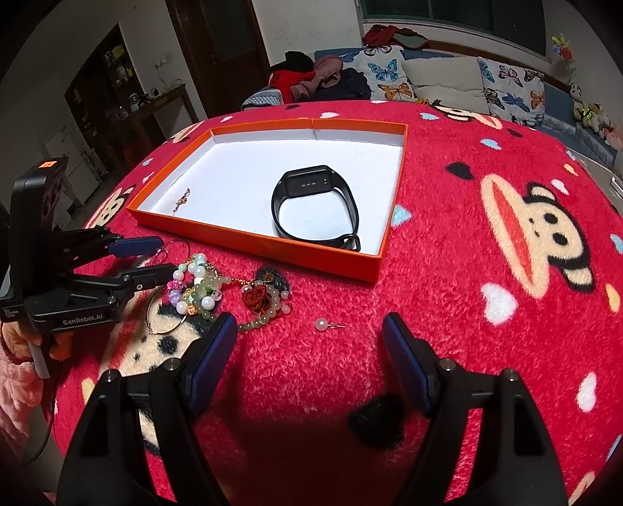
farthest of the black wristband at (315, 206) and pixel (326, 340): The black wristband at (315, 206).
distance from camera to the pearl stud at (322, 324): 0.14 m.
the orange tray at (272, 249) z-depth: 0.16 m.
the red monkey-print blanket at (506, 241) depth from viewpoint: 0.15 m.
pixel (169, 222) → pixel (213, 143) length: 0.21 m.
